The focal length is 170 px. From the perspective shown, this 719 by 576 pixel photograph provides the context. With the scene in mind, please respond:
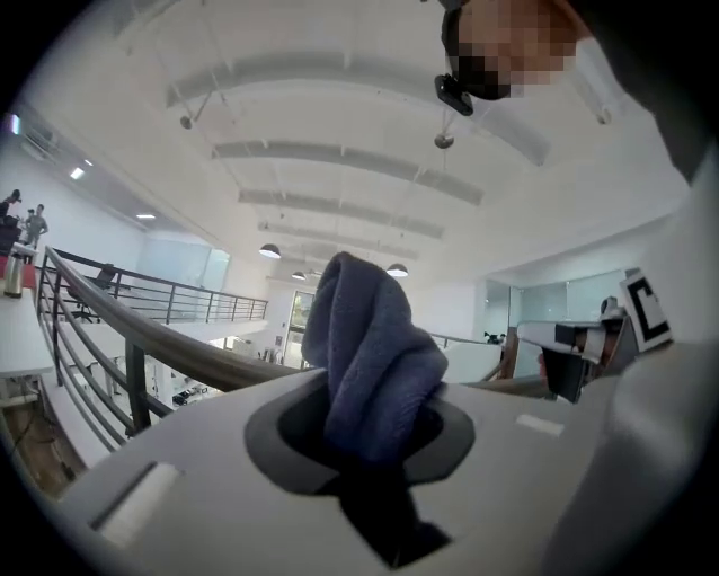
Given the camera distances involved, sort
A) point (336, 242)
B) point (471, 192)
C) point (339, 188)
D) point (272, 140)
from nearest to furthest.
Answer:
point (272, 140)
point (471, 192)
point (339, 188)
point (336, 242)

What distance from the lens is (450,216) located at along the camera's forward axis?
10.987 feet

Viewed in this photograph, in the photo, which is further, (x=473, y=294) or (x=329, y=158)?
(x=473, y=294)

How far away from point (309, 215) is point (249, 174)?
5.667 feet

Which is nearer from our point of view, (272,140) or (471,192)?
(272,140)

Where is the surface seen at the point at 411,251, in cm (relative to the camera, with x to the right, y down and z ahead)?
(164.5, -113.4, 519.0)

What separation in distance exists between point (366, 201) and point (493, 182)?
243.8 cm

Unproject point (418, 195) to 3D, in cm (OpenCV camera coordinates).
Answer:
(113.6, -177.2, 295.7)

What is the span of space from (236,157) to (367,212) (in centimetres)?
293.2

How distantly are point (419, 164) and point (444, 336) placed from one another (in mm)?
3336

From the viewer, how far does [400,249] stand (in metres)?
5.146

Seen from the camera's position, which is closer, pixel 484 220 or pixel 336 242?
pixel 484 220

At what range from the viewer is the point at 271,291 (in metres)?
6.680

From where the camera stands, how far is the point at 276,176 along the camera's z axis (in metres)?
2.907

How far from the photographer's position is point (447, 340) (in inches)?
130.37

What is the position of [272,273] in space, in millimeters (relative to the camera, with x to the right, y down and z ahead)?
(-3622, -611, 6624)

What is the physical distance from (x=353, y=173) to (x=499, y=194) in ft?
8.285

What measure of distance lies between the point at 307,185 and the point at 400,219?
223.5cm

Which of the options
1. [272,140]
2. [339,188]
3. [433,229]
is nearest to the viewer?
[272,140]

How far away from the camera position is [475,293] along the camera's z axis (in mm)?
2925

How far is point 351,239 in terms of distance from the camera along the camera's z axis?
4969 millimetres

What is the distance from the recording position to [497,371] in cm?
175.9

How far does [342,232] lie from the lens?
479.8 cm
